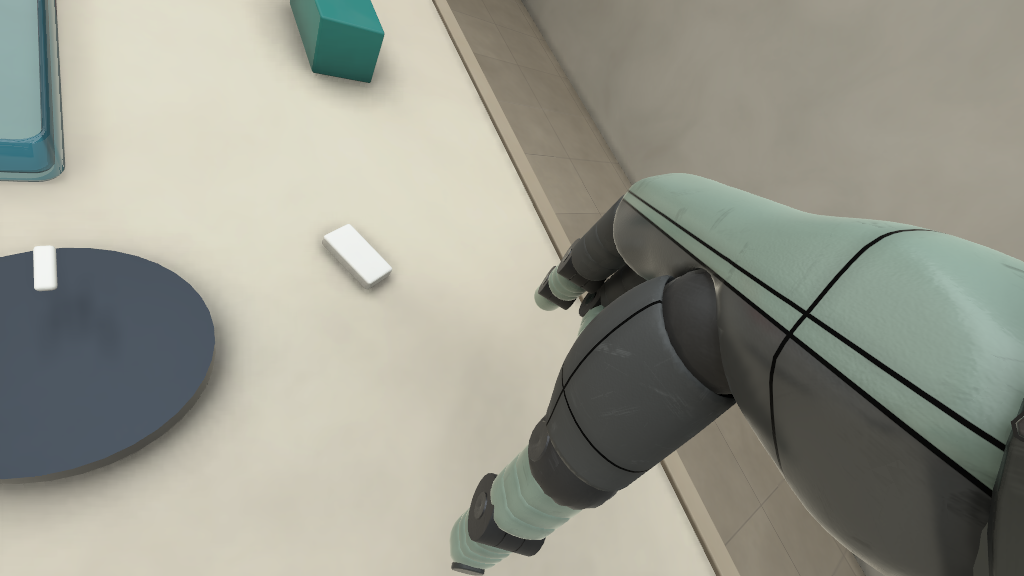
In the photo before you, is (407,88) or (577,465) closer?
(577,465)

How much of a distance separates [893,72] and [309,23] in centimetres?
178.7

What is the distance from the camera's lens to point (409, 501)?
224 millimetres

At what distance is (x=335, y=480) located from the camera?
21.1 centimetres

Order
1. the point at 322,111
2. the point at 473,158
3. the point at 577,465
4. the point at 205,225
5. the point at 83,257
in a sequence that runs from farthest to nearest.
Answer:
the point at 473,158
the point at 322,111
the point at 205,225
the point at 83,257
the point at 577,465

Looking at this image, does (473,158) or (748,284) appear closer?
(748,284)

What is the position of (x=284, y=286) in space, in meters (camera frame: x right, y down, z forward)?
(-0.137, -0.001, 0.246)

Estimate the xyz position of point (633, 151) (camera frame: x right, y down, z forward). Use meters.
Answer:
(0.626, -0.703, 2.106)

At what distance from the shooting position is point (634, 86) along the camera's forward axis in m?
2.057

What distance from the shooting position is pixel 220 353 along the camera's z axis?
213 millimetres

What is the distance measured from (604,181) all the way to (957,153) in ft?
3.904

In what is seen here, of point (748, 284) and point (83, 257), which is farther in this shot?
point (83, 257)

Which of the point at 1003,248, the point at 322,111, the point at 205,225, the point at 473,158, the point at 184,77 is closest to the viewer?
the point at 205,225

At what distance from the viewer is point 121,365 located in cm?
17.7

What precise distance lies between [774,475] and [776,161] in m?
1.221

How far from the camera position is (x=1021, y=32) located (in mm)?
1123

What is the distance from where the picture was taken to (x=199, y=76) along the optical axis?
0.287 meters

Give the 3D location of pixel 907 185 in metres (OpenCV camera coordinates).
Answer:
(1.290, -0.334, 1.335)

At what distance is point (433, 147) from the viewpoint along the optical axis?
1.230ft

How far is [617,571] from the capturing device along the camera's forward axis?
0.265 meters

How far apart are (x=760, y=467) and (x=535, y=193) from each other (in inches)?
65.36

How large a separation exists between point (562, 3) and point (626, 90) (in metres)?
0.733

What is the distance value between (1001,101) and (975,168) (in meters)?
0.184
